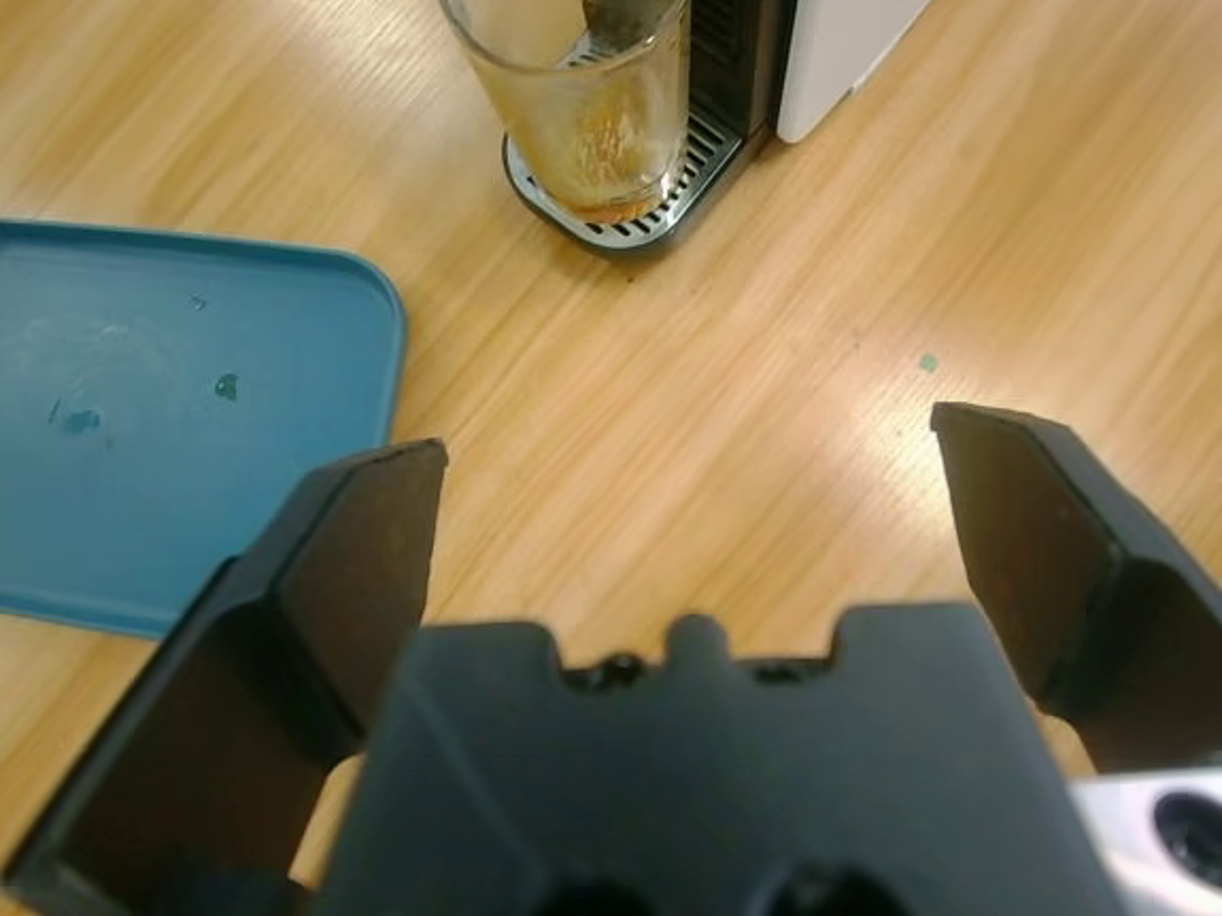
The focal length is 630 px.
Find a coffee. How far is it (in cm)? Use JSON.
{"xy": [604, 147], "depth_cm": 20.4}
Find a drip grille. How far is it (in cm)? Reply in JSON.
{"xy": [702, 154], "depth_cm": 25.7}
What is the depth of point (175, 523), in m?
0.267
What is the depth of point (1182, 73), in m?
0.285
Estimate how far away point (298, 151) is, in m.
0.287
